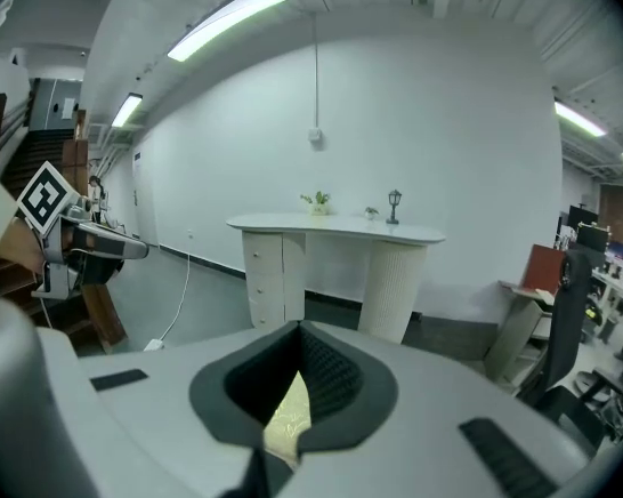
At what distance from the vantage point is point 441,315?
1.089 m

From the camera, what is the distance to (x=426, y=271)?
1076 millimetres

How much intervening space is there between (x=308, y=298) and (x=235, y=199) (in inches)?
46.80

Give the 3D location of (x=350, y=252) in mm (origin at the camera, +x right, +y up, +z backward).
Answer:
(296, -31, -1288)

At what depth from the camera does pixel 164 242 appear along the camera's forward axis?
2382 mm

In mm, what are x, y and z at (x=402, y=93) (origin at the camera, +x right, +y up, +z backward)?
(633, 1032, -835)

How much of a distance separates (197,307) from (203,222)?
3.460 feet

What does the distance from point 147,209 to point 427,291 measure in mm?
4244

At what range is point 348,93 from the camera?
0.959 metres

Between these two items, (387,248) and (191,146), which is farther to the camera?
(191,146)

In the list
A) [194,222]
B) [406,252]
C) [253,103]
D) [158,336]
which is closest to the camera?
[406,252]

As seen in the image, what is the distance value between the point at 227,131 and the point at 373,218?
1.616 m

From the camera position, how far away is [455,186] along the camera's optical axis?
2.908ft

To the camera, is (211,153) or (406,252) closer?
(406,252)

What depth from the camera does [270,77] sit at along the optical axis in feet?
3.600

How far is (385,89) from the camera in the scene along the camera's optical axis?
866mm

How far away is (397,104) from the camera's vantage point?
0.874 metres

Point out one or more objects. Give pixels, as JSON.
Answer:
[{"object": "table", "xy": [332, 224]}]
